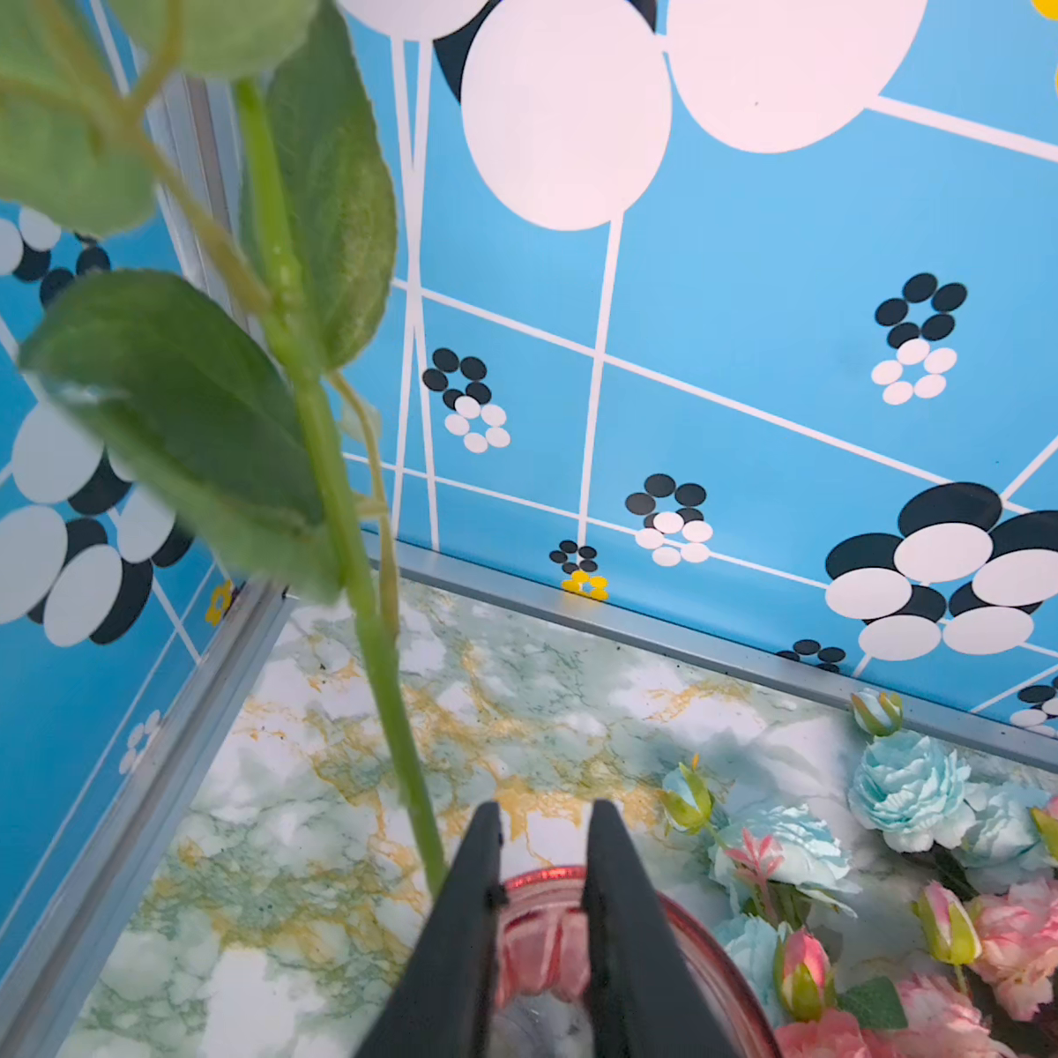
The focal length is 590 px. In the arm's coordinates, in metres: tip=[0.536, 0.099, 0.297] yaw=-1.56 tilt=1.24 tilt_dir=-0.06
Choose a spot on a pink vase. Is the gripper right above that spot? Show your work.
Pink vase: at (555, 931)
Going straight down, the gripper lands at: (415, 1017)
Gap right in the image ≈ 0.022 m
Gap up in the image ≈ 0.001 m
Image right, in the arm's axes = (cos(yaw), sin(yaw)) = (cos(-1.56), sin(-1.56)) = (0.011, -1.000)
Image up, in the arm's axes = (-sin(yaw), cos(yaw)) = (1.000, 0.011)
Move = gap right × image right + gap up × image up = 0.022 × (0.011, -1.000) + 0.001 × (1.000, 0.011) = (0.001, -0.022) m
Goal = tip + move = (0.536, 0.099) + (0.001, -0.022) = (0.537, 0.077) m
Length of the move = √(0.001² + (-0.022)²) = 0.022 m
Lined up (within 0.02 m)? 0.022 ≥ 0.02, so no
